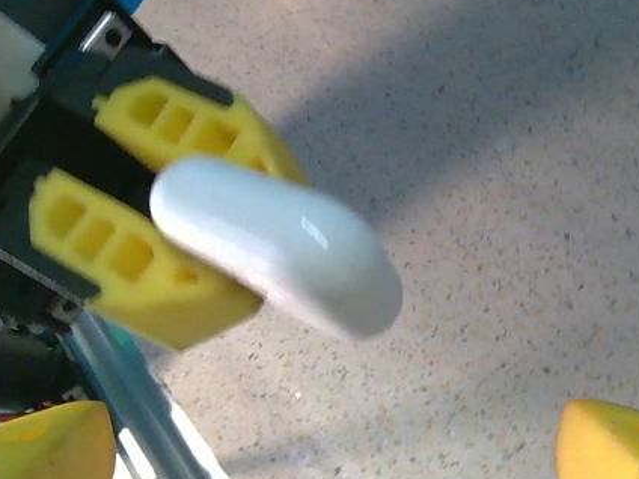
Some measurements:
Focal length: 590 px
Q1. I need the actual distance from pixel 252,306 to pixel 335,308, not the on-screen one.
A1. 35mm

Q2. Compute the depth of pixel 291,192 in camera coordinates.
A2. 123mm

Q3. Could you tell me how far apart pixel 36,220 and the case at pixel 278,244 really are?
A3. 73mm

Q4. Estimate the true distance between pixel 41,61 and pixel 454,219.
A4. 257mm

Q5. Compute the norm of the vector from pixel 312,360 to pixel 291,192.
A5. 283mm

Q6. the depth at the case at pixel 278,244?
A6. 116mm

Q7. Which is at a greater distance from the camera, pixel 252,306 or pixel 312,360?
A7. pixel 312,360

